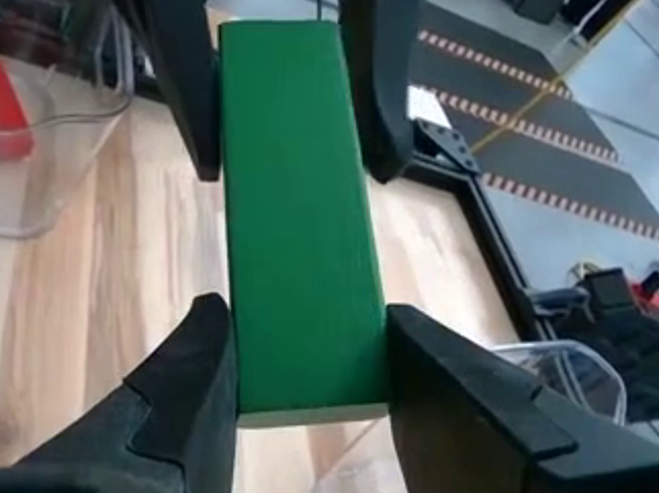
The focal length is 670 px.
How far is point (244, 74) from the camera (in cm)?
12.7
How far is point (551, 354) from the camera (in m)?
0.382
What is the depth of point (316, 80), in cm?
12.7
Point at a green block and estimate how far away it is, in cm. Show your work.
Pixel: (305, 273)
Opposite edges: (228, 225), (368, 214)
Apparent size = √((368 - 228)² + (225 - 214)²) = 140 px
True size ≈ 2.4 cm
Distance = focal length × true size / apparent size = 670 × 2.4 / 140 = 11.5 cm
